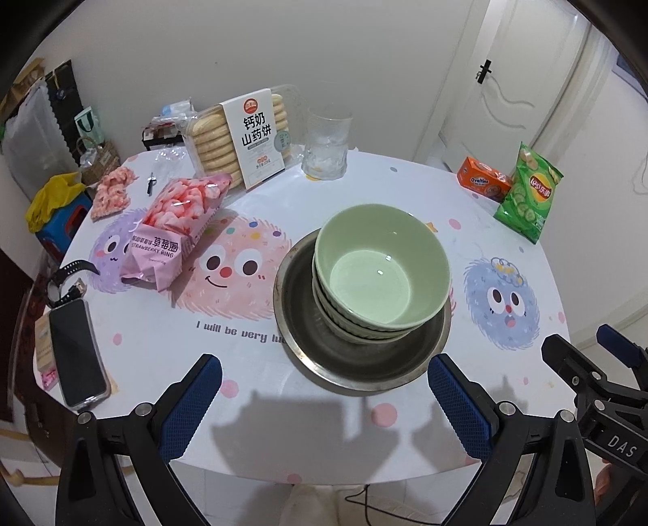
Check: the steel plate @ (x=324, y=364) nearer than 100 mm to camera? no
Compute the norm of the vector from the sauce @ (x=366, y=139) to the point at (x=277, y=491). no sauce visible
